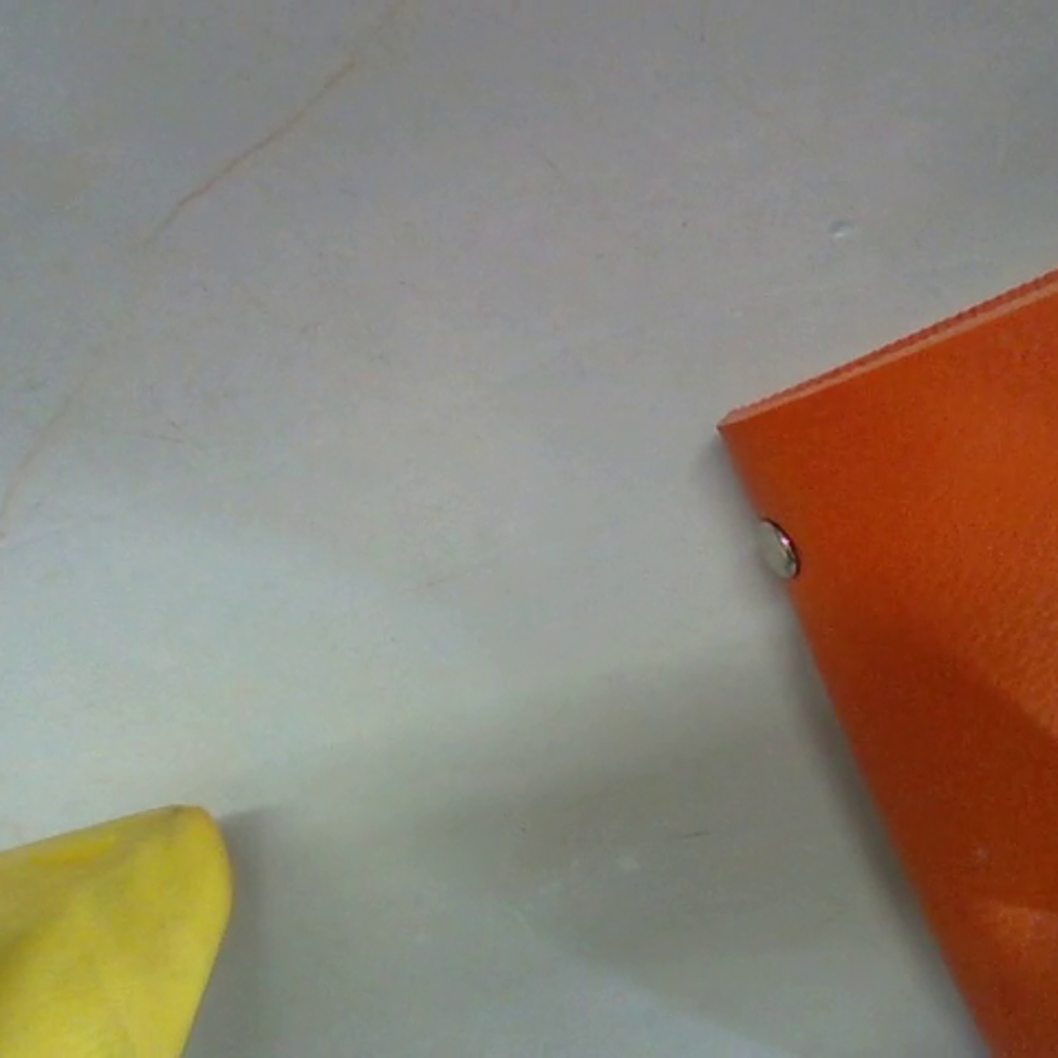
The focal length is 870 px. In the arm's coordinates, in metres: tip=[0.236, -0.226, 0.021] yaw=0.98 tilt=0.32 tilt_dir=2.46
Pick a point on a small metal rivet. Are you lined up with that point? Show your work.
Small metal rivet: at (776, 545)
Going straight down, the gripper lands at: (654, 818)
Offset right in the image ~ 0.012 m
Offset up in the image ~ 0.034 m
Image right, in the arm's axes = (cos(yaw), sin(yaw)) = (cos(0.98), sin(0.98)) = (0.557, 0.830)
Image up, in the arm's axes = (-sin(yaw), cos(yaw)) = (-0.830, 0.557)
Move = offset right * image right + offset up * image up = 0.012 * (0.557, 0.830) + 0.034 * (-0.830, 0.557) = (-0.022, 0.029) m
Target = tip + move = (0.236, -0.226) + (-0.022, 0.029) = (0.214, -0.197) m
Length of the move = sqrt((-0.022)**2 + 0.029**2) = 0.036 m
Lined up (within 0.02 m)? 0.036 >= 0.02, so no
